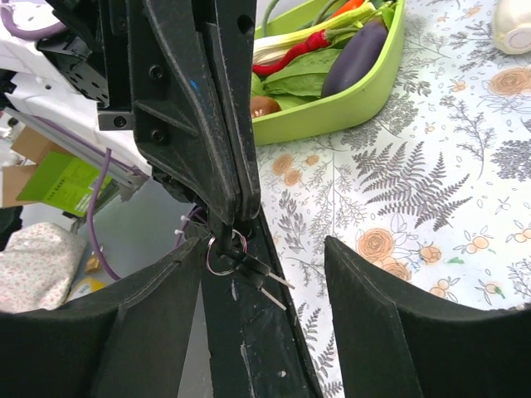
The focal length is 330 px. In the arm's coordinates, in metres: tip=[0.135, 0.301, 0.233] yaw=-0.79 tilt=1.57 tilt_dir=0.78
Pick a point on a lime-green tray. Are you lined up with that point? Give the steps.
Lime-green tray: pixel (349, 108)
Spot straight below the gripper: (262, 244)
Error right in the image ≈ 0.023 m
Error up in the image ≈ 0.278 m
Image right, in the arm's axes = (cos(yaw), sin(yaw)) = (cos(-0.79), sin(-0.79)) = (0.704, -0.710)
Image up, in the arm's axes = (-sin(yaw), cos(yaw)) = (0.710, 0.704)
Move = error right · image right + error up · image up = 0.023 · (0.704, -0.710) + 0.278 · (0.710, 0.704) = (0.214, 0.179) m
New position = tip + move = (0.135, 0.301) + (0.214, 0.179) = (0.349, 0.480) m
Length of the move = √(0.214² + 0.179²) = 0.279 m
Lined up (within 0.02 m)? 0.279 ≥ 0.02, so no
